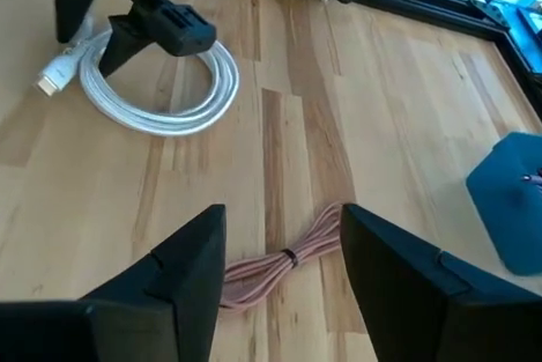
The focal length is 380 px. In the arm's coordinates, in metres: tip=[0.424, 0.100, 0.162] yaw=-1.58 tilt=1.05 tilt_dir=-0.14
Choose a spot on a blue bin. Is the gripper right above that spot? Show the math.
Blue bin: at (540, 248)
Where the gripper would land: (208, 344)
Gap right in the image ~ 0.268 m
Gap up in the image ~ 0.080 m
Image right, in the arm's axes = (cos(yaw), sin(yaw)) = (cos(-1.58), sin(-1.58)) = (-0.009, -1.000)
Image up, in the arm's axes = (-sin(yaw), cos(yaw)) = (1.000, -0.009)
Move = gap right * image right + gap up * image up = 0.268 * (-0.009, -1.000) + 0.080 * (1.000, -0.009) = (0.078, -0.269) m
Target = tip + move = (0.424, 0.100) + (0.078, -0.269) = (0.502, -0.169) m
Distance to move = sqrt(0.078**2 + (-0.269)**2) = 0.280 m
Lined up (within 0.02 m)? 0.280 >= 0.02, so no
